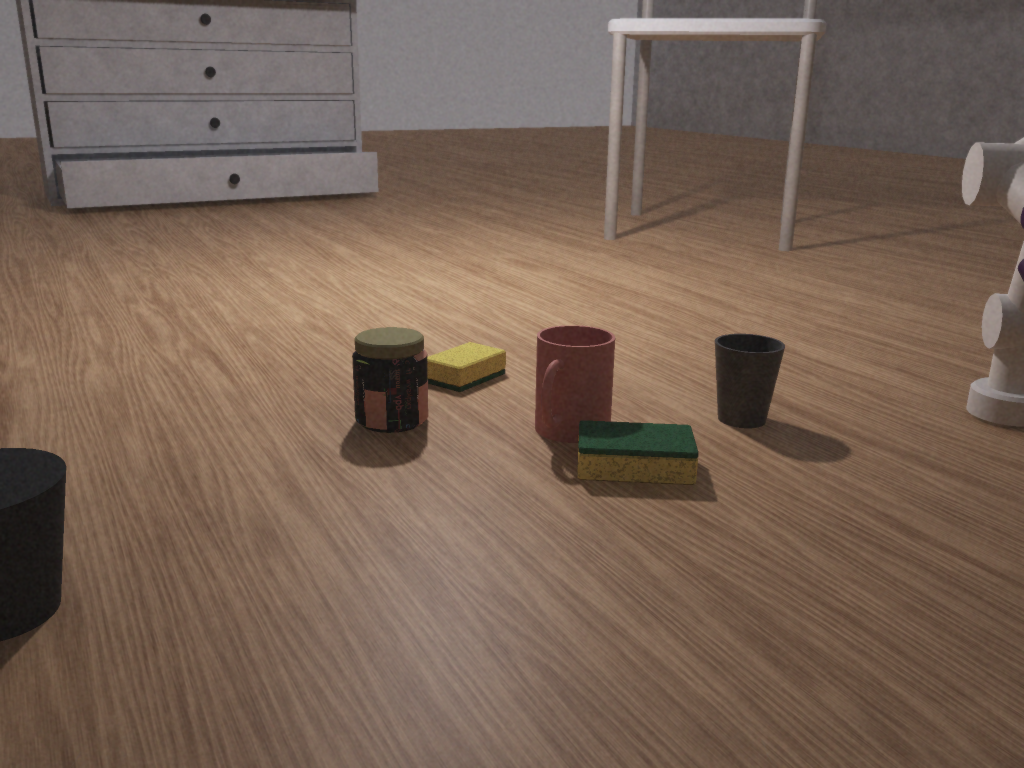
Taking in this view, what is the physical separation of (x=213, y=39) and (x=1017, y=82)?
328.5cm

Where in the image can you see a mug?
(572, 379)

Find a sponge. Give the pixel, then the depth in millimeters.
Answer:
(465,366), 1066 millimeters

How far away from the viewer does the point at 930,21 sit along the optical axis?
4172 mm

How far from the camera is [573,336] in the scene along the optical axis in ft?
3.19

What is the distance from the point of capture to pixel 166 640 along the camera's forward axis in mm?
602

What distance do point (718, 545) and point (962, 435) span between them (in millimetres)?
394

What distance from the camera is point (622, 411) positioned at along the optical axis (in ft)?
3.33

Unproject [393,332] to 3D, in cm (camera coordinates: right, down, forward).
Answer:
(-12.5, -5.4, 96.0)

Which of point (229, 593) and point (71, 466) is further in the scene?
point (71, 466)

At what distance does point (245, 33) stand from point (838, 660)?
240.6cm

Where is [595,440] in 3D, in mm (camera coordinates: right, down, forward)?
(78, 53, 850)

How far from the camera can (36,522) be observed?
0.58 meters

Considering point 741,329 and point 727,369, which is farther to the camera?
point 741,329

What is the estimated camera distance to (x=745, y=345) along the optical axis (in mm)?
1003

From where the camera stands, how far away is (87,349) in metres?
1.21

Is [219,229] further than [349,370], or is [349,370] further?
[219,229]

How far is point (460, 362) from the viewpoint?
3.529 feet

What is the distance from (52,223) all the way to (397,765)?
6.633 feet
